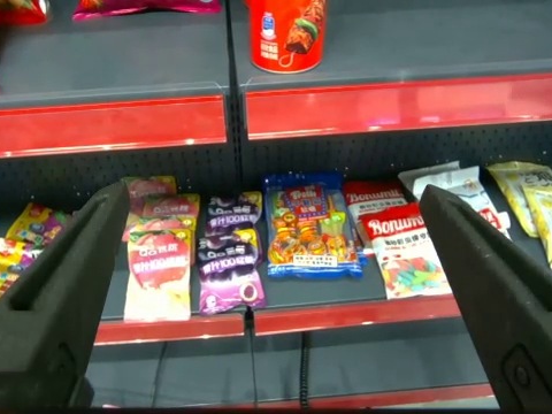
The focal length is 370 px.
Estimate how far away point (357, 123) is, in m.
0.32
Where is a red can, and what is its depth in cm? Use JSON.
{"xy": [286, 32], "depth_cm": 29.8}
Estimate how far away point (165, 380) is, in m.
0.93
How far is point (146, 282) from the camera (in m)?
0.63
